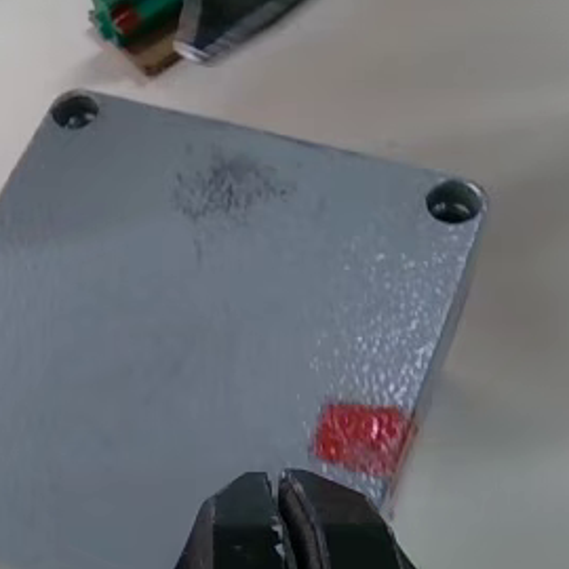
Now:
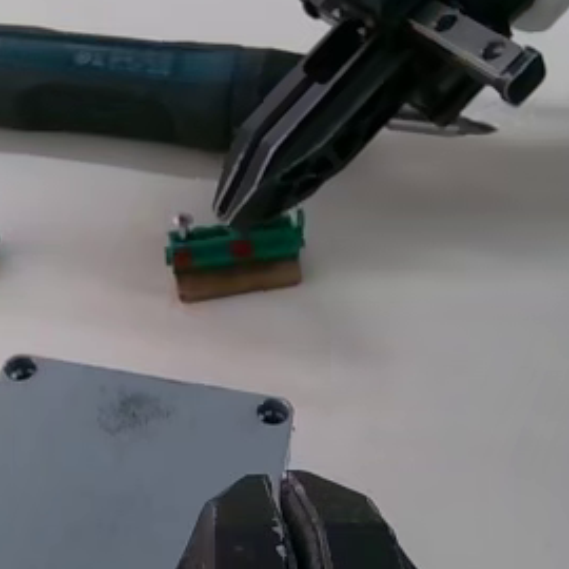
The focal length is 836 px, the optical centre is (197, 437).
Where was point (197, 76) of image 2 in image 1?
out of view
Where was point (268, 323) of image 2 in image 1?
[260, 68]
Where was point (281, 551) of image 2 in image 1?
on the gripper
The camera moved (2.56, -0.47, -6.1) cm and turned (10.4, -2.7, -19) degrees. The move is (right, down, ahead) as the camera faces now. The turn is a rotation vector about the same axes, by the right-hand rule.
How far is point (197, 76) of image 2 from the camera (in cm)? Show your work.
In image 1: out of view, so can't triangulate
Depth by eye ≈ 30.6 cm
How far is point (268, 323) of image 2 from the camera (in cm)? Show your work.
In image 1: (260, 68)
Lens distortion: small
With the camera's turn undone = (260, 68) rotated by (-10.4, 2.7, 19) degrees = (382, 277)
Parallax in x = 382 − 268 = 114 px
Pixels from centre = 382 − 197 = 185 px
Depth = (focal length × move right − pixels from centre × move ahead) / parallax = (836 × 2.56 − 185 × (-6.1)) / 114 = (2140.16 − (-1128.5)) / 114 = 3268.66 / 114 = 28.7 cm
